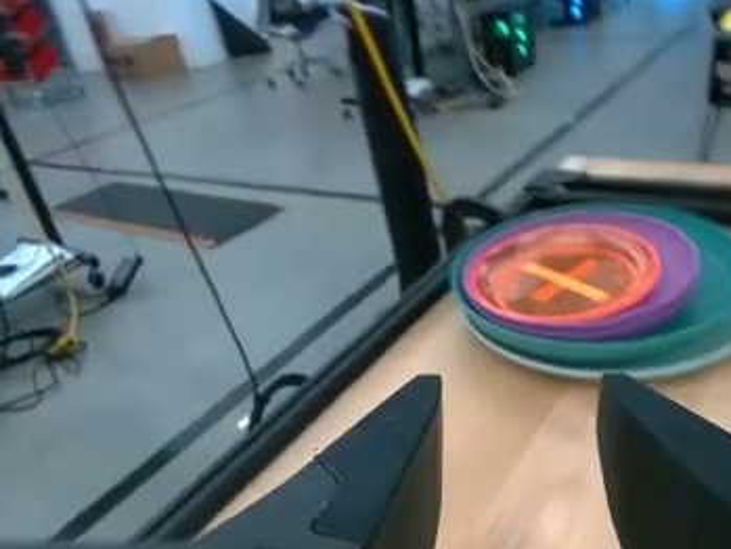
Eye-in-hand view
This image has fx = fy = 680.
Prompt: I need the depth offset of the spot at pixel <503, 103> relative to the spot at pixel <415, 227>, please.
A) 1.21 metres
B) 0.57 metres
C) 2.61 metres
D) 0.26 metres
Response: C

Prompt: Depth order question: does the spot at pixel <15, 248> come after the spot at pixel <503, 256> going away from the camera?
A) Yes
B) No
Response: A

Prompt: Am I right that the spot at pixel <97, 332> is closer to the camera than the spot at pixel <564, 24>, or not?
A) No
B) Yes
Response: B

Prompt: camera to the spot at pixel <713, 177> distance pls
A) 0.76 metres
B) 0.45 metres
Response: A

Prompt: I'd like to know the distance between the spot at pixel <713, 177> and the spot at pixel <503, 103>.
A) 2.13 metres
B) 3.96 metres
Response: B

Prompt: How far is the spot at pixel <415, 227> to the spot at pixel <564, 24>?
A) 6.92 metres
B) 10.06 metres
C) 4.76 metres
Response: C

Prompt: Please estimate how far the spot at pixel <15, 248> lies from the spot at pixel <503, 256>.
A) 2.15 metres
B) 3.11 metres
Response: B

